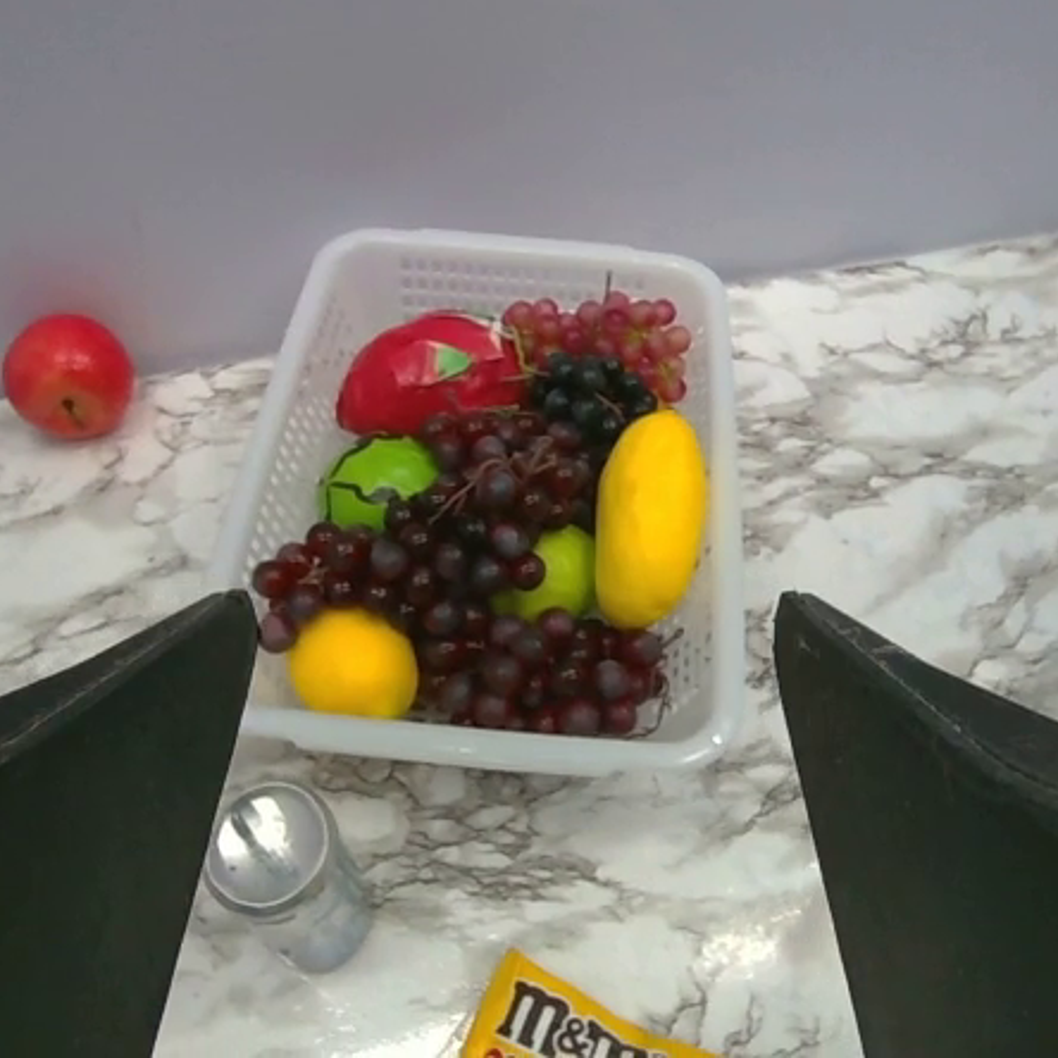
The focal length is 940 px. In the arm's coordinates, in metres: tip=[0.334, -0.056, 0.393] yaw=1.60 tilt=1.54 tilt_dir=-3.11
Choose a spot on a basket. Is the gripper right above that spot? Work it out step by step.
Basket: pixel (515, 632)
Spot straight below the gripper: (499, 1014)
Offset right in the picture ≈ 0.003 m
Offset up in the picture ≈ 0.167 m
Picture right, in the arm's axes = (cos(yaw), sin(yaw)) = (cos(1.60), sin(1.60)) = (-0.029, 1.000)
Picture up, in the arm's axes = (-sin(yaw), cos(yaw)) = (-1.000, -0.029)
Move = offset right × picture right + offset up × picture up = 0.003 × (-0.029, 1.000) + 0.167 × (-1.000, -0.029) = (-0.167, -0.002) m
New position = tip + move = (0.334, -0.056) + (-0.167, -0.002) = (0.167, -0.058) m
Distance to move = √((-0.167)² + (-0.002)²) = 0.167 m
Lined up (within 0.02 m)? 0.167 ≥ 0.02, so no
